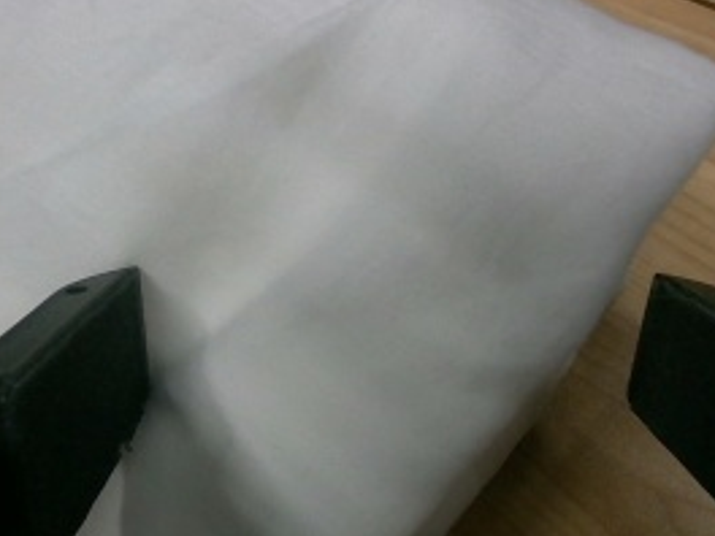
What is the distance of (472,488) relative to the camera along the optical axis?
11.9 centimetres

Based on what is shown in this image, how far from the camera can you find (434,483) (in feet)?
0.30

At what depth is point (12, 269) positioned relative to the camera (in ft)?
0.40

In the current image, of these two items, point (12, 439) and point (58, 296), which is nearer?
point (12, 439)

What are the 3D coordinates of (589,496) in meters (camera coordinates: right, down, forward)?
(0.046, 0.046, 0.119)

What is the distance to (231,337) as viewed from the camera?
0.329ft

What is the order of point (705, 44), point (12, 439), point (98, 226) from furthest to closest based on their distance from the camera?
point (705, 44) → point (98, 226) → point (12, 439)

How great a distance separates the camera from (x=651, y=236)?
13.9cm

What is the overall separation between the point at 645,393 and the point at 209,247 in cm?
7.7

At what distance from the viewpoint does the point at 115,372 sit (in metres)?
0.09

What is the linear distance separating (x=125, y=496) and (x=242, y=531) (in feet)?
0.07

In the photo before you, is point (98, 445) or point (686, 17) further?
point (686, 17)

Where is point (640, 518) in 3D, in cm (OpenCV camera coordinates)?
(5.5, 4.9, 11.7)

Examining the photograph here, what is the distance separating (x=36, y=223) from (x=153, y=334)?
0.131ft

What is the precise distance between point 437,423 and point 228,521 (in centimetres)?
3.7

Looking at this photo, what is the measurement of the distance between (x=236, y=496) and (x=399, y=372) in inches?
1.28

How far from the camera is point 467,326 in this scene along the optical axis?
3.78 inches

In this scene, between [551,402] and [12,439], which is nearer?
[12,439]

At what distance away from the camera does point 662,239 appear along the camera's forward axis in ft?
0.46

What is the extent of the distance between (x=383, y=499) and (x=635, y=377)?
0.147ft

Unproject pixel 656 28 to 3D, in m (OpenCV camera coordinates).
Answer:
(0.081, -0.065, 0.165)

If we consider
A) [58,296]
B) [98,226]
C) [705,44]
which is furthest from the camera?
[705,44]

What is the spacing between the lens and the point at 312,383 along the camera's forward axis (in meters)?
0.10
